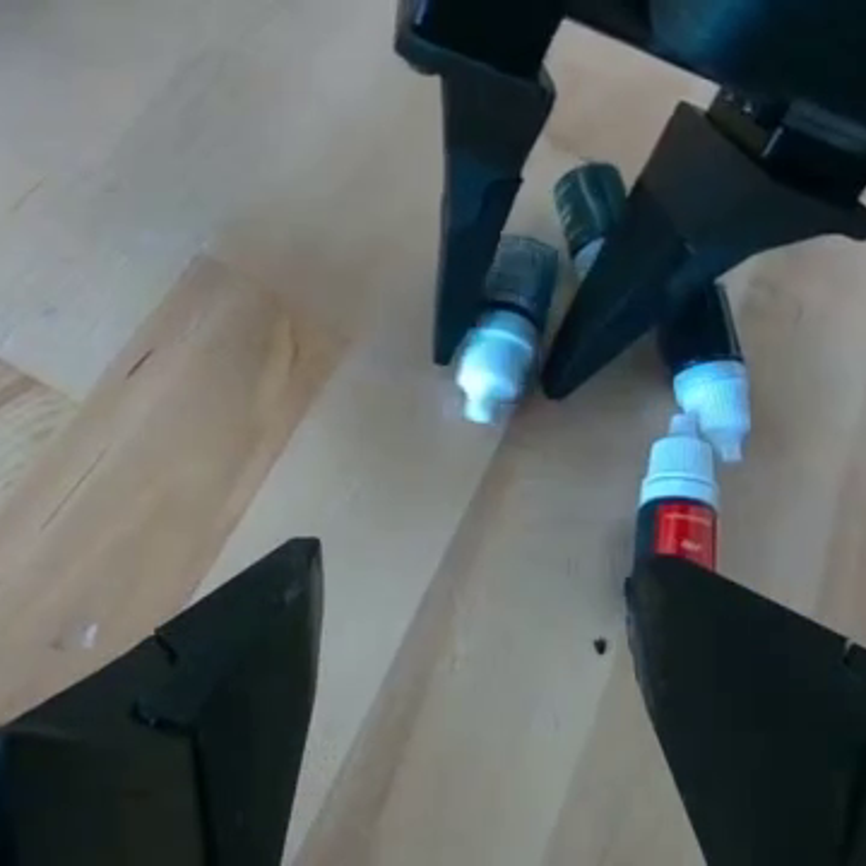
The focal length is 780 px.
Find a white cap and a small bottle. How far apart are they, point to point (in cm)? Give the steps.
White cap: at (710, 388), depth ≈ 20.5 cm
Small bottle: at (503, 340), depth ≈ 19.3 cm
Difference in the image plane ≈ 5.7 cm
Depth difference = 20.5 - 19.3 = 1.2 cm
Distance = sqrt(difference in the image plane^2 + depth difference^2) = sqrt(5.7^2 + 1.2^2) = 5.8 cm
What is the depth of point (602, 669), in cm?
19.0
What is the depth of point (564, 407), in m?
0.21
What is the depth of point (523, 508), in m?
0.20
